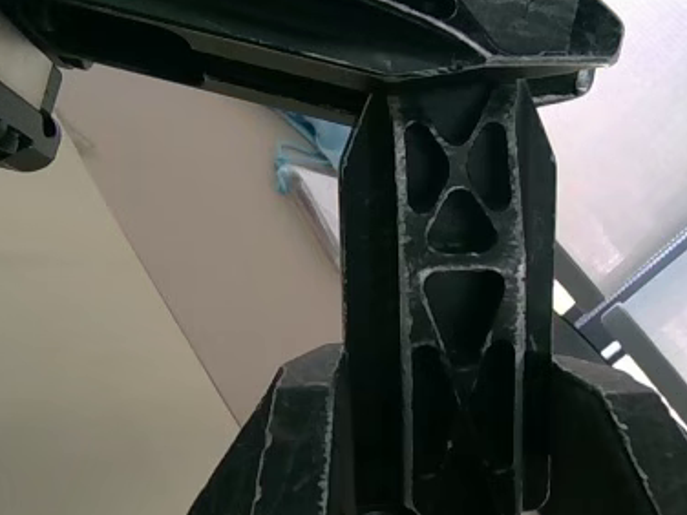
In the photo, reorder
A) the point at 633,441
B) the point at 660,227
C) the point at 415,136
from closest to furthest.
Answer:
the point at 633,441 < the point at 415,136 < the point at 660,227

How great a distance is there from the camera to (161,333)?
0.366 metres

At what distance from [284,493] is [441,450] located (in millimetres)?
30

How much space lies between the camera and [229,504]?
65 millimetres

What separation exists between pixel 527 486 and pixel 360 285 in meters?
0.034

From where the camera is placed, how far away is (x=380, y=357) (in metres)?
0.090

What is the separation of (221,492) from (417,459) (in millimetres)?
31

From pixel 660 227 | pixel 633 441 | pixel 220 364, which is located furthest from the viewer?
pixel 660 227

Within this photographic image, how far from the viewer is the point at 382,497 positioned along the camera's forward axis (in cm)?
9.1

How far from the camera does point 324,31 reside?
0.084 m

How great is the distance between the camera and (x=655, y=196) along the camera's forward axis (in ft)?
2.396

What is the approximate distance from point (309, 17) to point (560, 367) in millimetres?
52

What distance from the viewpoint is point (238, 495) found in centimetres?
6.6

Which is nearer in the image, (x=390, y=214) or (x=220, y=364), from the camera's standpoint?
(x=390, y=214)

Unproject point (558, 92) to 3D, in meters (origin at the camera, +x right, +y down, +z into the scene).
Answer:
(0.029, -0.022, 0.096)

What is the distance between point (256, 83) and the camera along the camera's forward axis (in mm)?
97

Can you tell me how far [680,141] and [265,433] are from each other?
753mm

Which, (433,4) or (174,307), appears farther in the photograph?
(174,307)

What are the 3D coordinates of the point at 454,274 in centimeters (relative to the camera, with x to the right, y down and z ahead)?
(1.4, 0.2, 8.9)

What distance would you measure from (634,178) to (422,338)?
72.1 cm

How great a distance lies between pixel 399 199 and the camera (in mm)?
88

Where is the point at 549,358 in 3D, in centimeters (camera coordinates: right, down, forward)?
(2.7, 1.3, 9.1)

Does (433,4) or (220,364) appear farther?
(220,364)
